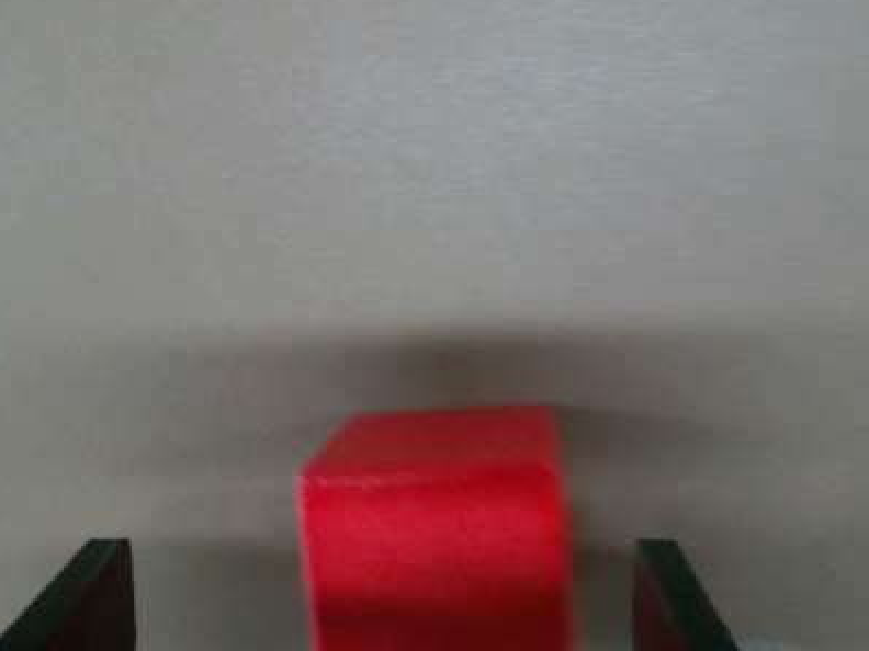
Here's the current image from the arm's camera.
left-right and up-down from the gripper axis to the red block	Right 1.0 centimetres / up 1.4 centimetres.
